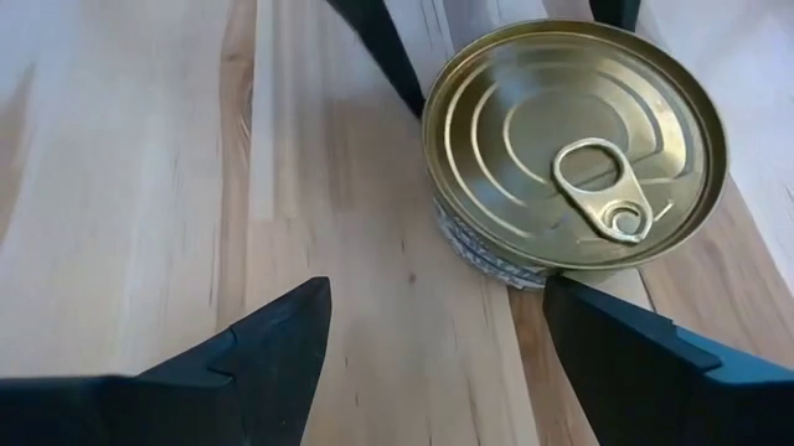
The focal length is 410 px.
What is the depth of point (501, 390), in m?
0.12
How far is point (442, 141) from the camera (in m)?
0.12
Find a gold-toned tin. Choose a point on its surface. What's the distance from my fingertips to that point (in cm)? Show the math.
Where the fingertips would meet: at (440, 293), depth ≈ 10.9 cm
Gold-toned tin: at (577, 150), depth ≈ 10.8 cm
Forward = object depth − fingertip depth = 10.8 − 10.9 = -0.1 cm
Right of the fingertips ≈ 3.6 cm
Down from the fingertips ≈ -3.8 cm
Distance = √(forward² + right² + down²) = √((-0.1)² + 3.6² + (-3.8)²) = 5.2 cm
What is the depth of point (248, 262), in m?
0.14
